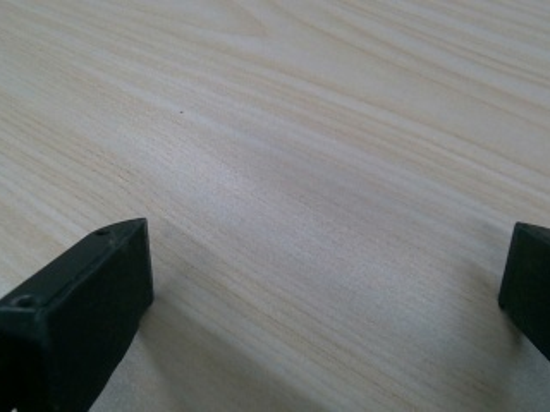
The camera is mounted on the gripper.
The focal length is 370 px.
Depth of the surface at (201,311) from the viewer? About 98 millimetres
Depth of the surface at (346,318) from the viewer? About 95 millimetres
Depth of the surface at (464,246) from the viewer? About 103 millimetres
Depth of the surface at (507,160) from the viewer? About 116 millimetres
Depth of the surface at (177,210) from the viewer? About 111 millimetres
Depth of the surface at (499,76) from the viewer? About 133 millimetres
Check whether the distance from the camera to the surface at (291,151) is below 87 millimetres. No
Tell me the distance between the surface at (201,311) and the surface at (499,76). About 130 millimetres
